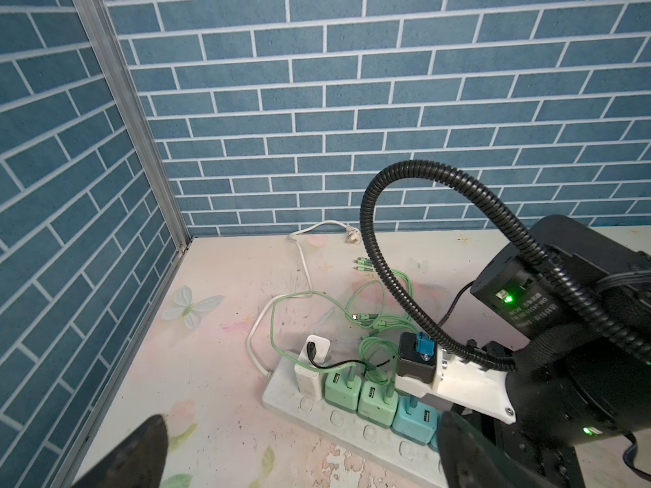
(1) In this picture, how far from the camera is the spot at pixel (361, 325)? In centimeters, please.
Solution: approximately 47.7 cm
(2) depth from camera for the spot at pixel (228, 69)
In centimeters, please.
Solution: approximately 51.6 cm
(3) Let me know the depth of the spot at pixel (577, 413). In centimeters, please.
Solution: approximately 19.0 cm
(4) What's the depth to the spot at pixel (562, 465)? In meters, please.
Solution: approximately 0.213 m
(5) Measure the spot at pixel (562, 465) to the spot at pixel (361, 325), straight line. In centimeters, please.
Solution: approximately 29.0 cm
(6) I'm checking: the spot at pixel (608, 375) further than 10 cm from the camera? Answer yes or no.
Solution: yes
